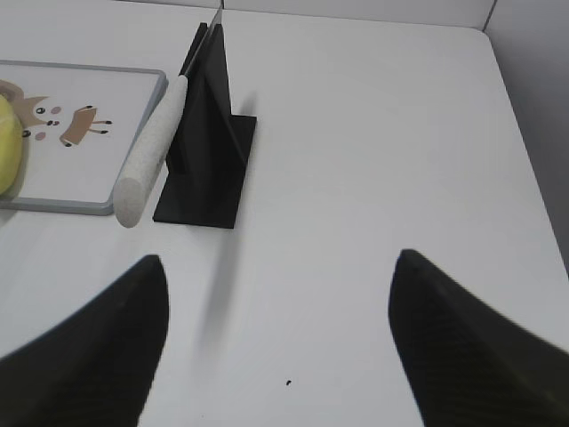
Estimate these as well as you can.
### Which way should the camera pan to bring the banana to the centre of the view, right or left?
Left.

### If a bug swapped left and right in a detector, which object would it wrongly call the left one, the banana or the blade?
The blade.

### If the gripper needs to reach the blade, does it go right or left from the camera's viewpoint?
Left.

